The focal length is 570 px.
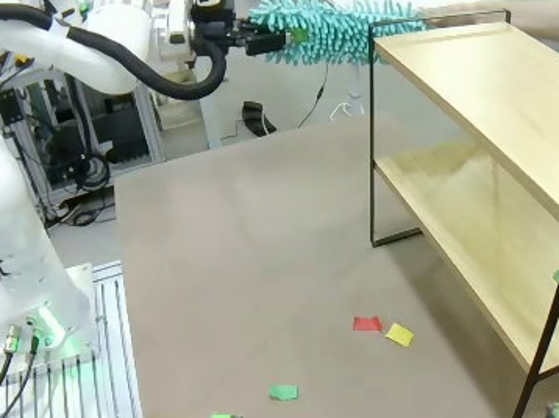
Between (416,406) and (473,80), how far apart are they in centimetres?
38.1

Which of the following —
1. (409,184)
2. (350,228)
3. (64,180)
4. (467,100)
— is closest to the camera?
(467,100)

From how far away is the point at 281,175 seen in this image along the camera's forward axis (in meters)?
1.051

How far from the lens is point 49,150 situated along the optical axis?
8.100 ft

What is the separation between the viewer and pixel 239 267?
88.4cm

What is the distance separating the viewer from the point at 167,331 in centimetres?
81.0

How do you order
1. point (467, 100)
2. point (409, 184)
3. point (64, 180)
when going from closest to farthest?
point (467, 100) → point (409, 184) → point (64, 180)

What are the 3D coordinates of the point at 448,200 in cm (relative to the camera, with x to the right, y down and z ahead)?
(20.3, -1.2, 66.8)

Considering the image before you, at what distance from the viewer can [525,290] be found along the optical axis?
0.541 m

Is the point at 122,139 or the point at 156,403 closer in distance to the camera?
the point at 156,403

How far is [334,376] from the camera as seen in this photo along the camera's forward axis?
69.2 cm

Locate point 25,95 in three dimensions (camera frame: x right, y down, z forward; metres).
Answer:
(-1.115, -0.504, 2.310)

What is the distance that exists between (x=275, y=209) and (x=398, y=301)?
30.0 cm

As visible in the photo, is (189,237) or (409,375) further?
(189,237)

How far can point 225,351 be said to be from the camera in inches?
29.88

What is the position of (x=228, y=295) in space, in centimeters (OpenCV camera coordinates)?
(-7.7, 12.7, 84.1)

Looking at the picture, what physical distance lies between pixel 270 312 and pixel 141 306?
210mm

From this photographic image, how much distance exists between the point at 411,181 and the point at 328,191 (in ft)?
0.953

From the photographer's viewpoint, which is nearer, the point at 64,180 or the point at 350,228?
the point at 350,228

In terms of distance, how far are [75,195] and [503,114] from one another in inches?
88.63

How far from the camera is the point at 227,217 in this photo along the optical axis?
0.989 m

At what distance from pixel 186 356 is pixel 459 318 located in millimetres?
376

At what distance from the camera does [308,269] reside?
33.57 inches
